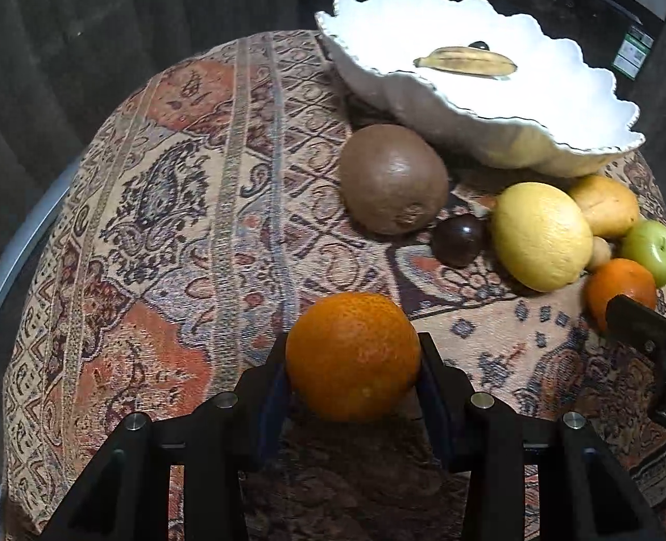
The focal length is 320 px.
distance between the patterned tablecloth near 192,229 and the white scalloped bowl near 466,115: 0.165 m
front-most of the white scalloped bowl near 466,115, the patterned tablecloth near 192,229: the white scalloped bowl
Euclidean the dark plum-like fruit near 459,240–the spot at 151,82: 0.357 m
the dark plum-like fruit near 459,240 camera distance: 0.151 m
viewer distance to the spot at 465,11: 0.250 m
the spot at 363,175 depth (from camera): 0.143 m
